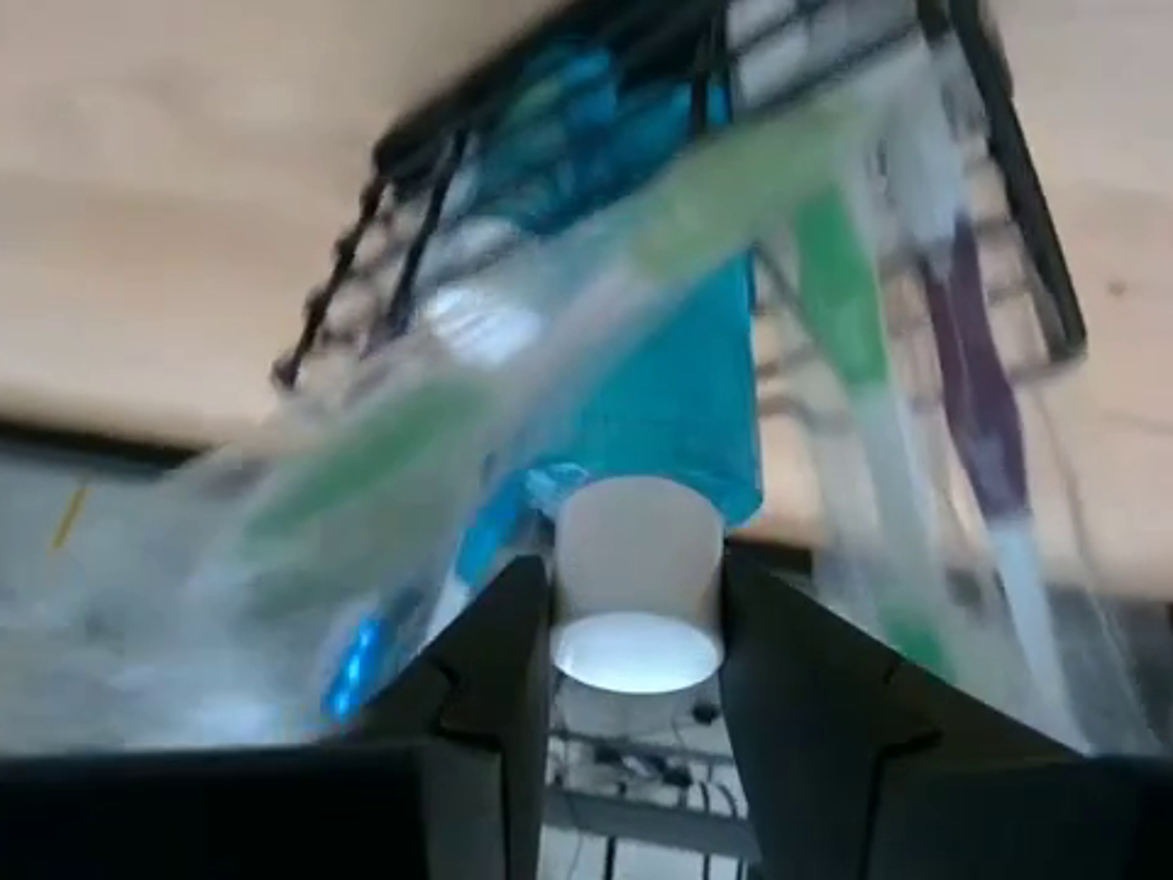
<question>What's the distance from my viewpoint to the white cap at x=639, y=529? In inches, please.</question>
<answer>3.8 inches.</answer>
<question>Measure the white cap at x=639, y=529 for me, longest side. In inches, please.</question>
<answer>1.0 inches.</answer>
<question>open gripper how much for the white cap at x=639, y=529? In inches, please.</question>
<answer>0.7 inches.</answer>
